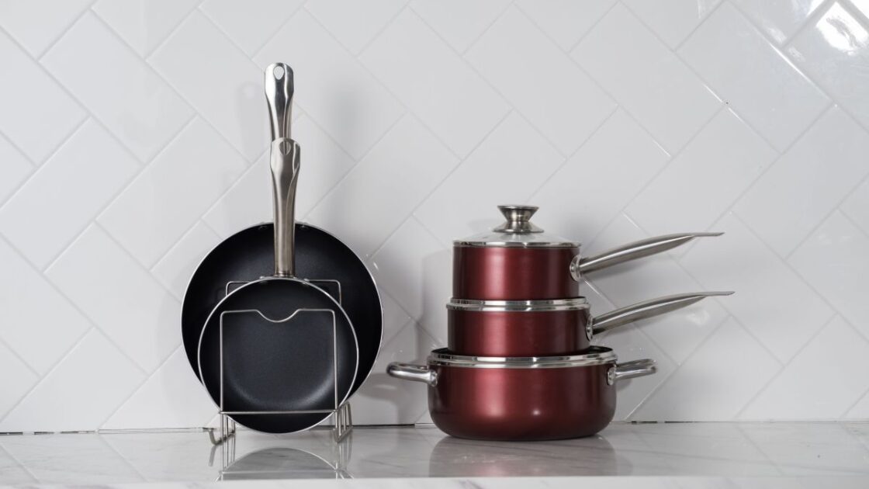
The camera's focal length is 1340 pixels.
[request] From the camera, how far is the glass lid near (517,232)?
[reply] approximately 1.69 m
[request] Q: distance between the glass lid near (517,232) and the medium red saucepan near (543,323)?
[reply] approximately 0.12 m
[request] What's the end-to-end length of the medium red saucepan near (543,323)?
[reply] approximately 0.36 m
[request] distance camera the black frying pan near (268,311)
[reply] approximately 1.76 m
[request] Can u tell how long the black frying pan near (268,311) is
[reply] approximately 0.48 m
